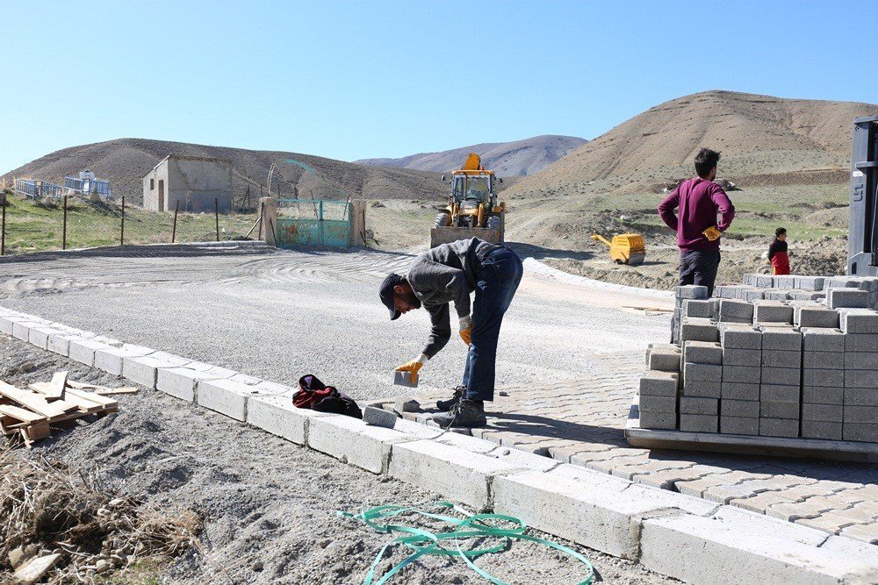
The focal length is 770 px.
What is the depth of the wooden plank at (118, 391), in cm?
629.3
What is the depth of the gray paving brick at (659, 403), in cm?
446.1
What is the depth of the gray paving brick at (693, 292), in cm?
538.7
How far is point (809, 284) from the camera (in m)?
6.06
